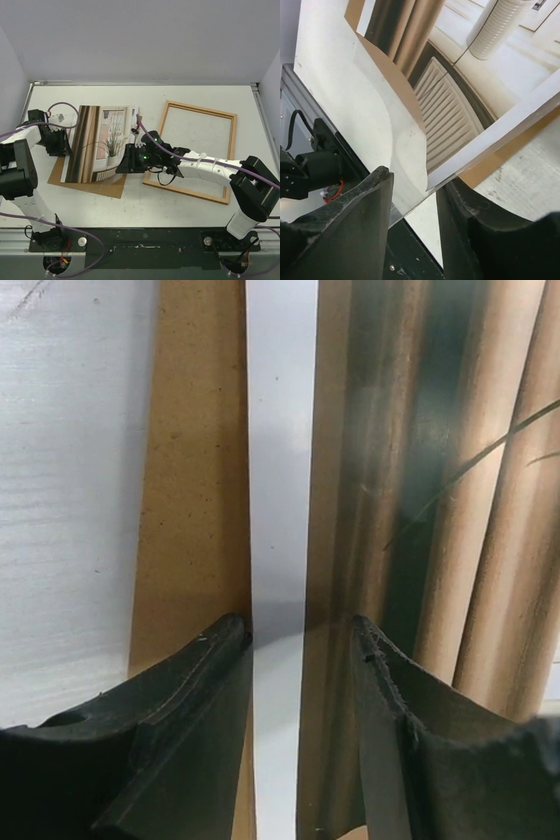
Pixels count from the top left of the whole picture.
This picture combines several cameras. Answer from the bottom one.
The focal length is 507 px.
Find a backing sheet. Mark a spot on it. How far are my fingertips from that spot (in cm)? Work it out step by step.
Where the fingertips would meet: at (297, 624), depth: about 14.9 cm
Backing sheet: at (189, 455), depth: about 12.2 cm
Ahead = object depth - fingertip depth = 12.2 - 14.9 = -2.7 cm
Right of the fingertips: about -2.5 cm
Down from the fingertips: about -4.4 cm
Straight-line distance = sqrt(ahead^2 + right^2 + down^2) = sqrt((-2.7)^2 + (-2.5)^2 + (-4.4)^2) = 5.7 cm
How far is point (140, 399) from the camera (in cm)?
11.4
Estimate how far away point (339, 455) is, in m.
0.131
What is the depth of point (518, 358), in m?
0.135
